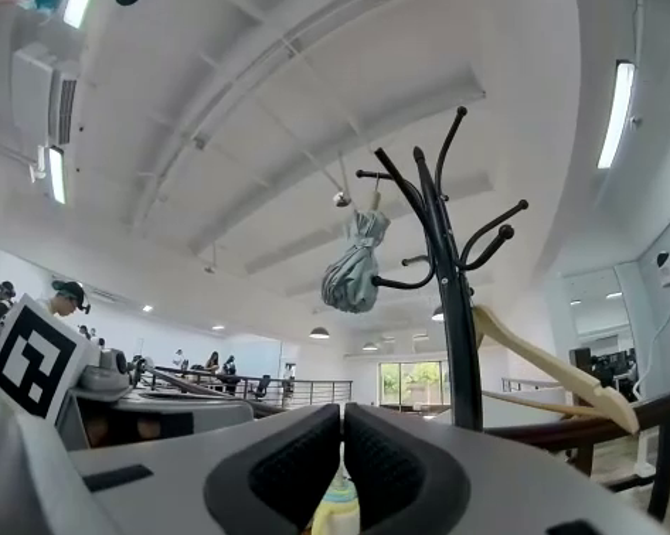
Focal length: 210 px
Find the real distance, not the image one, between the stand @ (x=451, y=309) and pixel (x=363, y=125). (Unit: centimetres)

255.2 centimetres

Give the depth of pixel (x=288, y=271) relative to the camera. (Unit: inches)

201.8 inches

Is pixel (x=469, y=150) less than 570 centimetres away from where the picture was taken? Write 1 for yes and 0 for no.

1

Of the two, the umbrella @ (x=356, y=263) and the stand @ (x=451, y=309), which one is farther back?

the umbrella

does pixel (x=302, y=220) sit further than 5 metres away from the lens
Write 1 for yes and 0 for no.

0

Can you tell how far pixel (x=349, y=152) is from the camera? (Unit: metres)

2.426 metres

